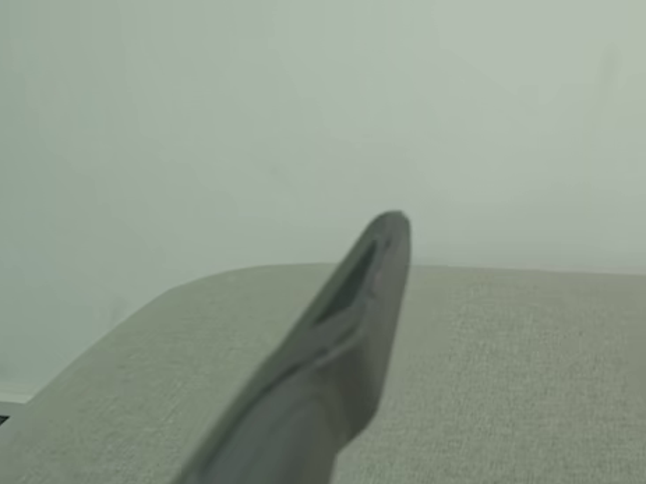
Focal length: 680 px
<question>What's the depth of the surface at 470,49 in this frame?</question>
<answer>0.597 metres</answer>
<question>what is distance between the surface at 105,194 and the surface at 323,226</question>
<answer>0.230 metres</answer>
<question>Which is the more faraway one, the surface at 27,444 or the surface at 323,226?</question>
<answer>the surface at 323,226</answer>
